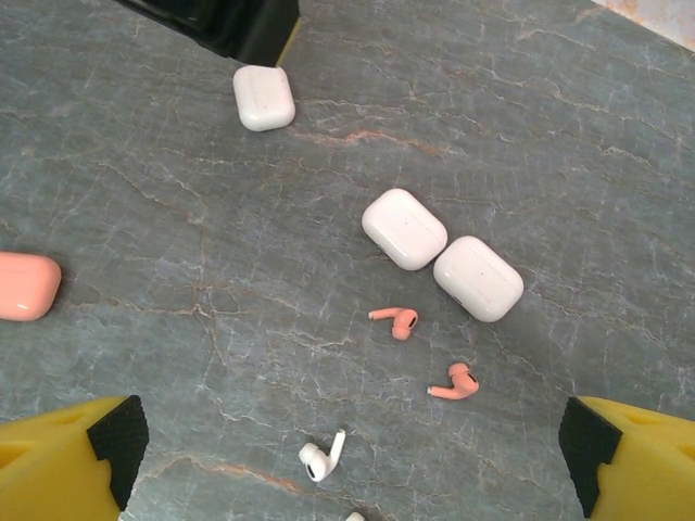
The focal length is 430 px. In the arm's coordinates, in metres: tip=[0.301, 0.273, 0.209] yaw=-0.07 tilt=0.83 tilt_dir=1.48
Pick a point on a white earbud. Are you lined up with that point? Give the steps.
White earbud: at (319, 466)
Where the gripper would land if it went straight down: (344, 421)
Gap right in the picture ≈ -0.015 m
Gap up in the picture ≈ -0.025 m
Picture right, in the arm's axes = (cos(yaw), sin(yaw)) = (cos(-0.07), sin(-0.07)) = (0.998, -0.070)
Picture up, in the arm's axes = (-sin(yaw), cos(yaw)) = (0.070, 0.998)
Move = gap right × picture right + gap up × picture up = -0.015 × (0.998, -0.070) + (-0.025) × (0.070, 0.998) = (-0.017, -0.024) m
Goal = tip + move = (0.301, 0.273) + (-0.017, -0.024) = (0.284, 0.249) m
Length of the move = √((-0.017)² + (-0.024)²) = 0.029 m
Lined up (within 0.02 m)? 0.029 ≥ 0.02, so no
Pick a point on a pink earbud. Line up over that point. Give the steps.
Pink earbud: at (464, 382)
Where the gripper would land if it went straight down: (344, 421)
Gap right in the picture ≈ 0.077 m
Gap up in the picture ≈ 0.023 m
Picture right, in the arm's axes = (cos(yaw), sin(yaw)) = (cos(-0.07), sin(-0.07)) = (0.998, -0.070)
Picture up, in the arm's axes = (-sin(yaw), cos(yaw)) = (0.070, 0.998)
Move = gap right × picture right + gap up × picture up = 0.077 × (0.998, -0.070) + 0.023 × (0.070, 0.998) = (0.078, 0.018) m
Goal = tip + move = (0.301, 0.273) + (0.078, 0.018) = (0.379, 0.291) m
Length of the move = √(0.078² + 0.018²) = 0.080 m
Lined up to begin with (within 0.02 m)? 0.080 ≥ 0.02, so no
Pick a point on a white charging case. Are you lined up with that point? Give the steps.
White charging case: at (471, 271)
Where the gripper would land if it went straight down: (344, 421)
Gap right in the picture ≈ 0.086 m
Gap up in the picture ≈ 0.096 m
Picture right, in the arm's axes = (cos(yaw), sin(yaw)) = (cos(-0.07), sin(-0.07)) = (0.998, -0.070)
Picture up, in the arm's axes = (-sin(yaw), cos(yaw)) = (0.070, 0.998)
Move = gap right × picture right + gap up × picture up = 0.086 × (0.998, -0.070) + 0.096 × (0.070, 0.998) = (0.093, 0.090) m
Goal = tip + move = (0.301, 0.273) + (0.093, 0.090) = (0.394, 0.363) m
Length of the move = √(0.093² + 0.090²) = 0.129 m
Lined up (within 0.02 m)? 0.129 ≥ 0.02, so no
